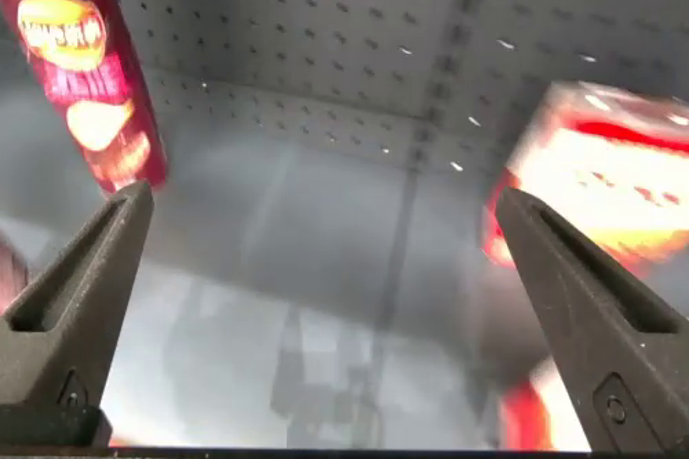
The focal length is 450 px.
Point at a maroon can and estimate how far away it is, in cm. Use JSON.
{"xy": [59, 6], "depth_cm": 25.4}
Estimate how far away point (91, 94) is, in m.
0.298
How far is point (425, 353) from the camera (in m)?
0.323
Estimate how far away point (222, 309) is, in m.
0.342
